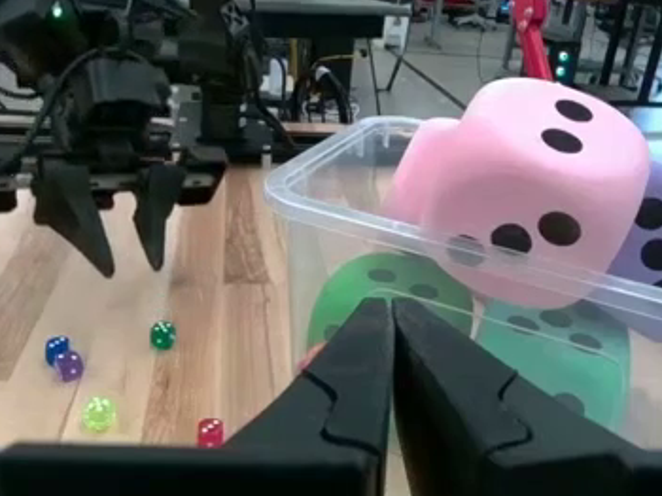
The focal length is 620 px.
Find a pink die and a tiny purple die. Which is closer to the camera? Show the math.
Pink die: pixel (517, 177), depth ≈ 24.8 cm
Tiny purple die: pixel (69, 364), depth ≈ 38.6 cm
Comparison: 24.8 < 38.6
Answer: pink die
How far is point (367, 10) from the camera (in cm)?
119.9
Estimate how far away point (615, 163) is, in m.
0.251
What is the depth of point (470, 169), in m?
0.257
